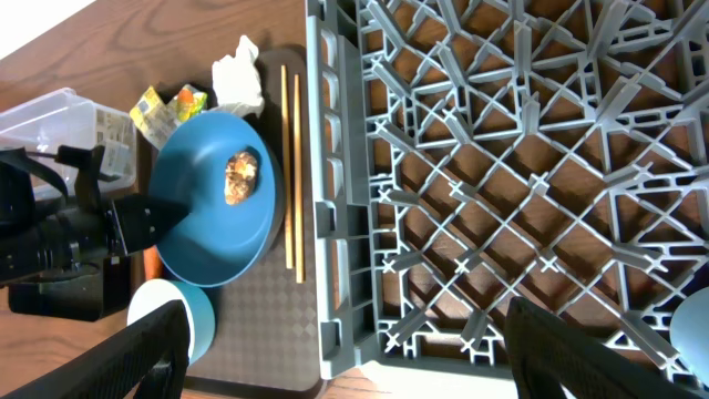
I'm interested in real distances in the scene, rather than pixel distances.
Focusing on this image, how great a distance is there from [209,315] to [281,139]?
0.770ft

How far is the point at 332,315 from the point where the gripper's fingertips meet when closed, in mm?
200

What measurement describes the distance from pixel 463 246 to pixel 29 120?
2.230 ft

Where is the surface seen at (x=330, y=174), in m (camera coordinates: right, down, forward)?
(-0.018, -0.021, 0.320)

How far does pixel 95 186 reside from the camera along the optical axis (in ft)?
1.259

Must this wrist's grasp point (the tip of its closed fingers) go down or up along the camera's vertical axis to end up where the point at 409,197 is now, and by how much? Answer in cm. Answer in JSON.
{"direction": "up", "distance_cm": 3.5}

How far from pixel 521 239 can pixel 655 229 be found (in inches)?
3.59

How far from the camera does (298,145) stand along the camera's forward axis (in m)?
0.412

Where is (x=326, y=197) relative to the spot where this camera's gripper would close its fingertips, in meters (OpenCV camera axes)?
(-0.020, -0.035, 0.198)

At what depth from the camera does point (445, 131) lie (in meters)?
0.338

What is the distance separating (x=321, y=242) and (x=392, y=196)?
7.2cm

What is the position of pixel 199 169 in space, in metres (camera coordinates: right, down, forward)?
(-0.196, -0.037, 0.466)

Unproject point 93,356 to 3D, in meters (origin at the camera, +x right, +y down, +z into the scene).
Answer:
(-0.050, 0.031, 0.070)

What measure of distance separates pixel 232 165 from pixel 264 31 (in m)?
0.179

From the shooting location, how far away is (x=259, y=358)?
422 millimetres

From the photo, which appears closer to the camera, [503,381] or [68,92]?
[503,381]

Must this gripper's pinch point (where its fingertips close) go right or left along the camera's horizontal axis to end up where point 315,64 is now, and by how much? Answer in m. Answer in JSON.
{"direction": "left", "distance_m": 0.030}

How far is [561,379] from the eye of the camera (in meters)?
0.061

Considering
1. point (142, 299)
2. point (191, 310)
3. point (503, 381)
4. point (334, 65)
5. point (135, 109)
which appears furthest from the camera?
point (135, 109)

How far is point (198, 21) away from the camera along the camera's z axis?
510 mm

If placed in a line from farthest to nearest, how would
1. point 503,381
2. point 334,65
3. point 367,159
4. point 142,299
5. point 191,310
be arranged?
point 142,299 → point 191,310 → point 367,159 → point 334,65 → point 503,381

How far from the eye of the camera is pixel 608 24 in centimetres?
23.7

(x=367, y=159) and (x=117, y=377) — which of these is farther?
(x=367, y=159)

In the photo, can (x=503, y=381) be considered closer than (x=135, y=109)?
Yes

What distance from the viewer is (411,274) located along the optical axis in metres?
0.348

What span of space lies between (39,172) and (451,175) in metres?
0.387

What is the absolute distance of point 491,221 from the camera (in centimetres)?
31.8
